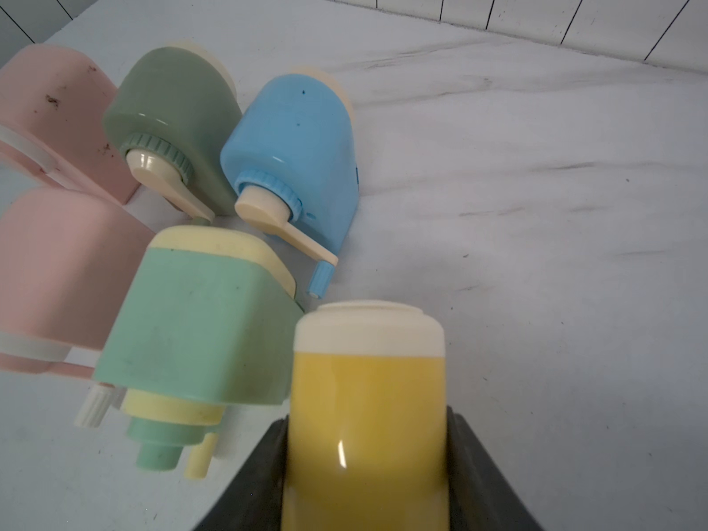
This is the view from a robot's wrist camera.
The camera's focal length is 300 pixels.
Operator: Report the depth value at the yellow pencil sharpener located at (x=369, y=404). Measure in centimeters. Use a full sentence.
Robot: From the viewpoint of this photo, the yellow pencil sharpener located at (x=369, y=404) is 7.2 cm away.
Operator: How far back from the lens is pixel (x=559, y=144), in centimeters? Use a full sentence.
Robot: From the lens, pixel (x=559, y=144) is about 22.9 cm away.
Operator: So how far is the yellow pencil sharpener located at (x=369, y=404) from pixel (x=163, y=185), in centimeters? Use a full sentence.
Robot: The segment joining the yellow pencil sharpener located at (x=369, y=404) and pixel (x=163, y=185) has a length of 16.4 cm.
